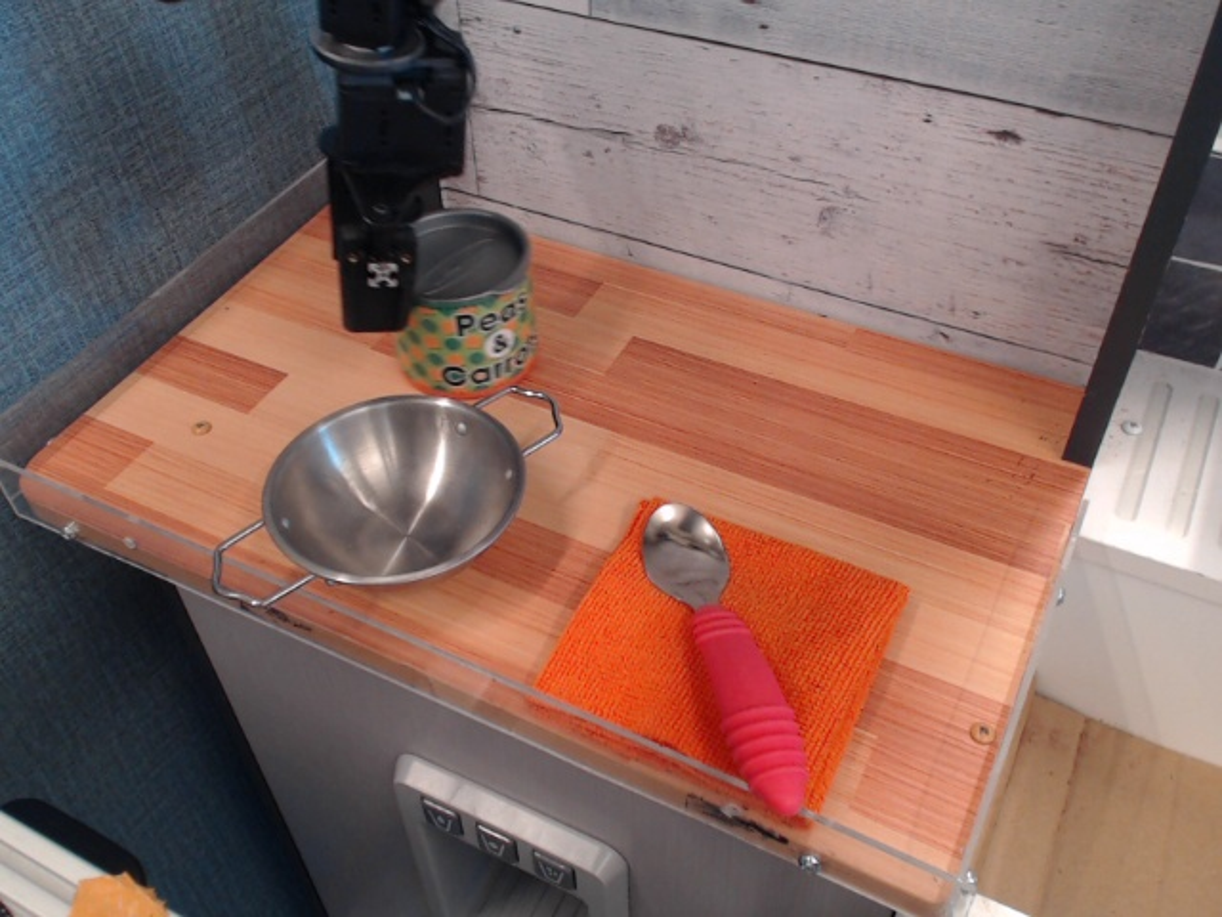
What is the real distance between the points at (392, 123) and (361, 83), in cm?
1.9
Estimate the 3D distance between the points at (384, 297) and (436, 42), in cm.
9.8
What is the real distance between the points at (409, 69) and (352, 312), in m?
0.095
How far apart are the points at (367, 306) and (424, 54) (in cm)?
10.0
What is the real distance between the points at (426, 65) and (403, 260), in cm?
7.1
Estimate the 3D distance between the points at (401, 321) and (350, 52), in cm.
10.8
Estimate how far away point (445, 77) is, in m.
0.424
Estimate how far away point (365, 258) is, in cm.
43.6
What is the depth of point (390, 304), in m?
0.465
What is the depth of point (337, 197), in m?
0.495
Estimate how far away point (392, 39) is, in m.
0.408
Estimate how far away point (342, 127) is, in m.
0.429
